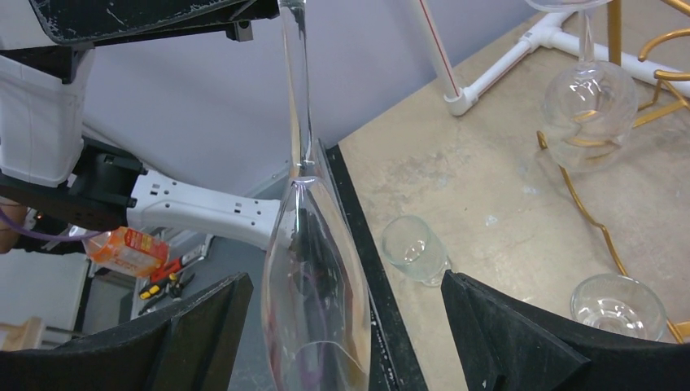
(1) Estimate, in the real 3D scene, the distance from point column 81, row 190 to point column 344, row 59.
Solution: Roughly 18.8 in.
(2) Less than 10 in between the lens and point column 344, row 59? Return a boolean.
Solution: false
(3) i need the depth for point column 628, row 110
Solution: Approximately 10.6 in.
